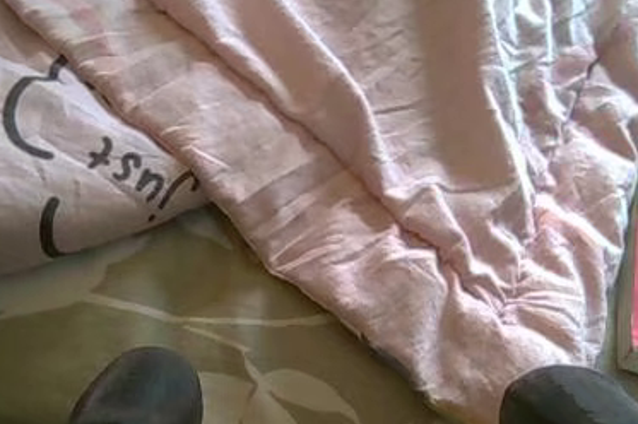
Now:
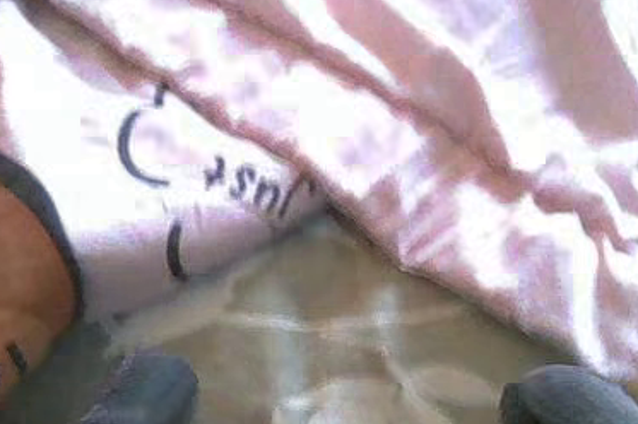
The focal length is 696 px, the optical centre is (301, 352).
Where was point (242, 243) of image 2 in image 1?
[118, 228]
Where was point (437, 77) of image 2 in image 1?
[329, 102]
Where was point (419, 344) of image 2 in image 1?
[277, 348]
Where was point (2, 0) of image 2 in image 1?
out of view
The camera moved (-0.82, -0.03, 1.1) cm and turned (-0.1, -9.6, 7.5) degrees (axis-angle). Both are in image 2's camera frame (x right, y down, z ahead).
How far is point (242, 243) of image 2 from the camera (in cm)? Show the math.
In image 1: (118, 228)
Lens distortion: small
Without the rotation = (118, 228) rotated by (0.1, 9.6, -7.5) degrees = (224, 247)
Shift in x = 224 - 242 = -18 px
Pixels from centre = 224 - 301 = -77 px
Depth = (focal length * move right - pixels from centre * move ahead) / shift = (696 * (-0.82) - (-77) * 1.1) / (-18) = (-570.72 - (-84.7)) / (-18) = -486.02 / (-18) = 27.0 cm
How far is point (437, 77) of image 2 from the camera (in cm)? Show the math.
In image 1: (329, 102)
Lens distortion: small
Without the rotation = (329, 102) rotated by (0.1, 9.6, -7.5) degrees = (413, 87)
Shift in x = 413 - 437 = -24 px
Pixels from centre = 413 - 301 = 112 px
Depth = (focal length * move right - pixels from centre * move ahead) / shift = (696 * (-0.82) - 112 * 1.1) / (-24) = (-570.72 - 123.2) / (-24) = -693.92 / (-24) = 28.9 cm
